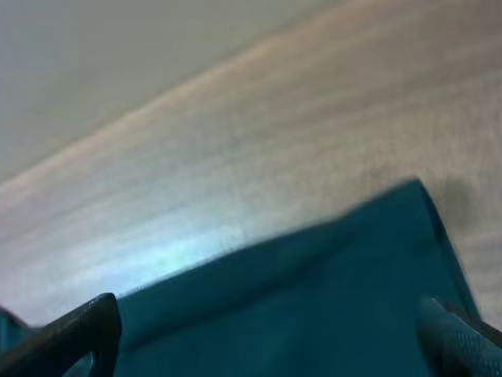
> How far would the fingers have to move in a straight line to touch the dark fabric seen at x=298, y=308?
About 14.3 centimetres straight-line.
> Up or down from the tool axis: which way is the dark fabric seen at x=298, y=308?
It's down.
